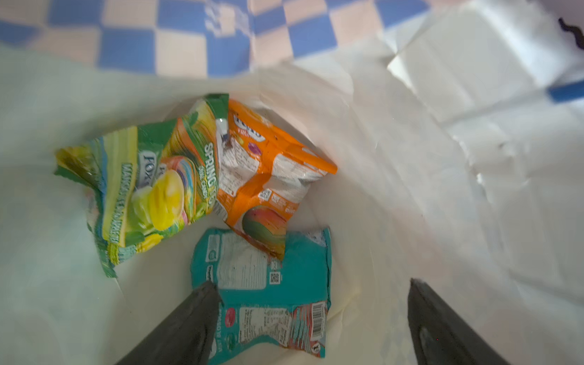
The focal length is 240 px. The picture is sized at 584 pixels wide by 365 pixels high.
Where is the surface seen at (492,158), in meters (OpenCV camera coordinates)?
(0.086, -0.010, 0.093)

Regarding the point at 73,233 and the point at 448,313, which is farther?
the point at 73,233

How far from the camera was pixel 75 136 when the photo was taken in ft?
0.50

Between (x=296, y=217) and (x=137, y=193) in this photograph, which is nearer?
(x=137, y=193)

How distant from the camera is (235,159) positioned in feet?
0.89

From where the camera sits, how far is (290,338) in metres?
0.28

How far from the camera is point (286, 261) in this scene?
28.5cm

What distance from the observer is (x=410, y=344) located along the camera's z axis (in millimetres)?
196

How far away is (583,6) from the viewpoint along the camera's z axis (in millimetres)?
355

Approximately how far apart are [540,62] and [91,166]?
0.709 feet

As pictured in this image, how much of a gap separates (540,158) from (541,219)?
1.06 inches

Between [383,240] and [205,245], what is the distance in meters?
0.20

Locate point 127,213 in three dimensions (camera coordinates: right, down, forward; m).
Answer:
(-0.119, 0.020, 0.184)

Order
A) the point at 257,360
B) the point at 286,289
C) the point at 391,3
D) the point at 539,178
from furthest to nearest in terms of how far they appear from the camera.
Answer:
the point at 257,360
the point at 286,289
the point at 539,178
the point at 391,3

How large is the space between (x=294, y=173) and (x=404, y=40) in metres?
0.18

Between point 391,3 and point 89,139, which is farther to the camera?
point 89,139

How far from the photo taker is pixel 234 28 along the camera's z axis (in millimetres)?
62

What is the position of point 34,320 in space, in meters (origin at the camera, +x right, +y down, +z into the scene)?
(-0.157, 0.078, 0.165)

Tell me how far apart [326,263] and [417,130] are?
21.1cm

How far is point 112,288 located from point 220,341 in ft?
0.39

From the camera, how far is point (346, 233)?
28.6 centimetres

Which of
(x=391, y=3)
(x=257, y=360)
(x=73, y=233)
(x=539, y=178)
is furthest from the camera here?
(x=257, y=360)

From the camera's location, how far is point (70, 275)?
191mm
